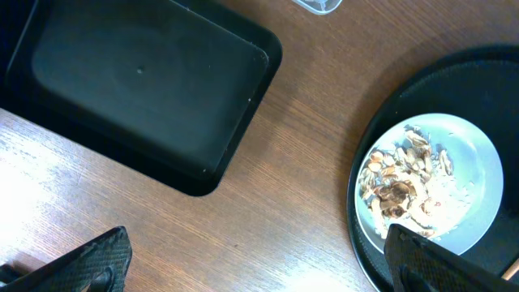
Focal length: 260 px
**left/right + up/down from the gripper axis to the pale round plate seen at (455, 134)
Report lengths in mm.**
Right 237mm / down 53mm.

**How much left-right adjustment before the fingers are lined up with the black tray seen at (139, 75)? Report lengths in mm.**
Left 134mm.

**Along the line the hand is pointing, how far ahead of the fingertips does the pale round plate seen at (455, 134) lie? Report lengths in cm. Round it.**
22cm.

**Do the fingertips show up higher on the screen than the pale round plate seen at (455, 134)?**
No.

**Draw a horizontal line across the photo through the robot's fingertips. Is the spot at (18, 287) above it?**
No.

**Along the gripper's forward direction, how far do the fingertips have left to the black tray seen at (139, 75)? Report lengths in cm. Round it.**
23cm.

